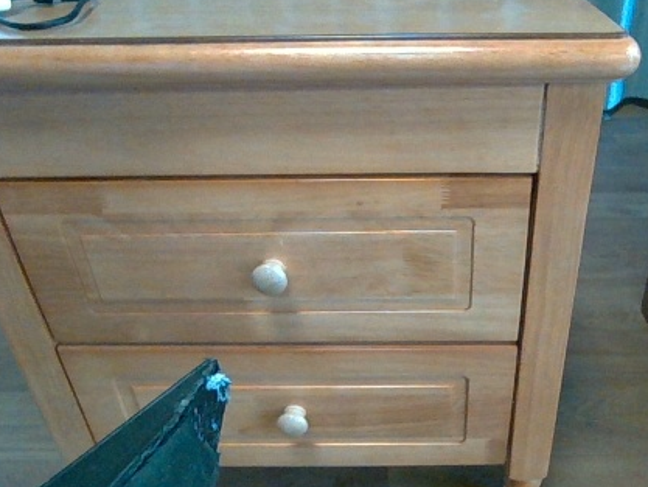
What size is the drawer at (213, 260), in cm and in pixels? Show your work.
Physical span ~ 36.7 cm
Edges: (23, 262), (524, 259)
Apparent span = sqrt((524 - 23)**2 + (262 - 259)**2) = 501 px
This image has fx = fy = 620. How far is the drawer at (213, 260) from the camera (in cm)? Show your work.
Depth = focal length * physical span / apparent span = 620 * 36.7 / 501 = 45.4 cm
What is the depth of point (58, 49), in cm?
36.5
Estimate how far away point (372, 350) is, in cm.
49.3
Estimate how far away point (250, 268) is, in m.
0.452
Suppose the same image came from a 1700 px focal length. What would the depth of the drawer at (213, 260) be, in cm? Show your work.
Depth = focal length * physical span / apparent span = 1700 * 36.7 / 501 = 124.5 cm
